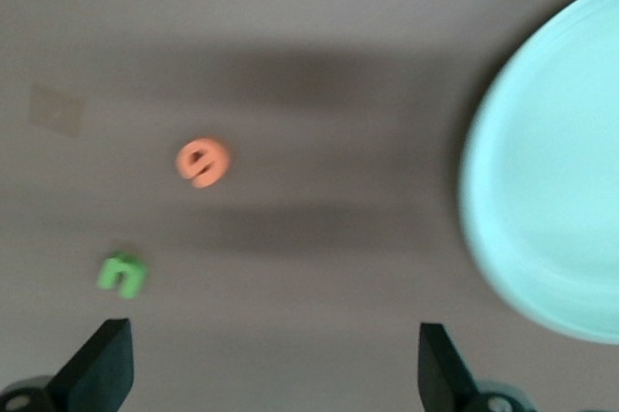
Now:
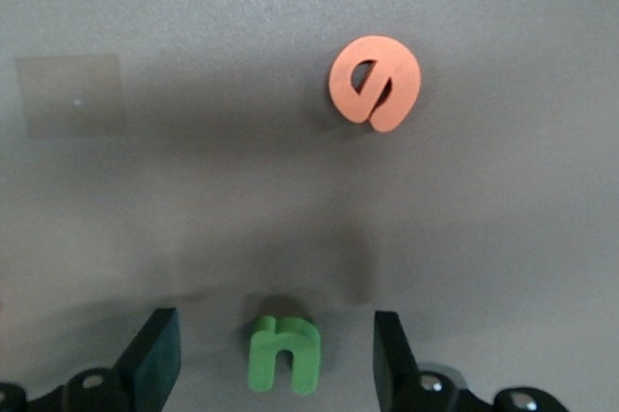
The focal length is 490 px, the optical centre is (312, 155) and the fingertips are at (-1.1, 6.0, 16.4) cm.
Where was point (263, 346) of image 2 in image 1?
[111, 266]
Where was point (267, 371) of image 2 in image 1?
[110, 279]
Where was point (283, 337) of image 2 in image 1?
[124, 265]
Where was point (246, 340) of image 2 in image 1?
[103, 259]
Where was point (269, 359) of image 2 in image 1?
[112, 273]
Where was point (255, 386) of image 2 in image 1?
[100, 284]
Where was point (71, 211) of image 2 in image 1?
[36, 163]
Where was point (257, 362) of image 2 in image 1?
[105, 272]
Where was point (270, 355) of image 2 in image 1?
[114, 272]
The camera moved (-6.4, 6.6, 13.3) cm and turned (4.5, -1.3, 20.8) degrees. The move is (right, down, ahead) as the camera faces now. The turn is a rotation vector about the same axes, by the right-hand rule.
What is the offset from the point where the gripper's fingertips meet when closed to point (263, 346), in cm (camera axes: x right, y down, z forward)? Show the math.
Match in image 1: (111, 266)
Lens distortion: small
With the camera's turn undone = (111, 266) rotated by (-4.5, 1.3, -20.8) degrees = (179, 369)
Parallax in x = 179 − 263 = -84 px
Pixels from centre = 179 − 312 = -133 px
Depth = (focal length × move right − pixels from centre × move ahead) ÷ parallax = (490 × (-6.4) − (-133) × 13.3) ÷ (-84) = (-3136 − (-1768.9)) ÷ (-84) = -1367.1 ÷ (-84) = 16.3 cm
Right of the camera = (x − centre x) × depth ÷ focal length = (263 − 312) × 16.3 ÷ 490 = -1.6 cm
Down from the camera = (y − centre y) × depth ÷ focal length = (346 − 155) × 16.3 ÷ 490 = 6.4 cm
From the fingertips = (right, down, depth) − fingertips = (-1.6, 6.4, 16.3) − (-1.1, 6.0, 16.4) = (-0.5, 0.4, -0.1) cm
Is that point where the fingertips would close? yes
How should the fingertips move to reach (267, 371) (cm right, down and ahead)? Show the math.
Match in image 1: (110, 279)
Lens distortion: small
With the camera's turn undone = (110, 279) rotated by (-4.5, 1.3, -20.8) degrees = (182, 383)
Parallax in x = 182 − 267 = -85 px
Pixels from centre = 182 − 312 = -130 px
Depth = (focal length × move right − pixels from centre × move ahead) ÷ parallax = (490 × (-6.4) − (-130) × 13.3) ÷ (-85) = (-3136 − (-1729)) ÷ (-85) = -1407 ÷ (-85) = 16.6 cm
Right of the camera = (x − centre x) × depth ÷ focal length = (267 − 312) × 16.6 ÷ 490 = -1.5 cm
Down from the camera = (y − centre y) × depth ÷ focal length = (371 − 155) × 16.6 ÷ 490 = 7.3 cm
From the fingertips = (right, down, depth) − fingertips = (-1.5, 7.3, 16.6) − (-1.1, 6.0, 16.4) = (-0.4, 1.3, 0.2) cm
Is that point where the fingertips would close? maybe
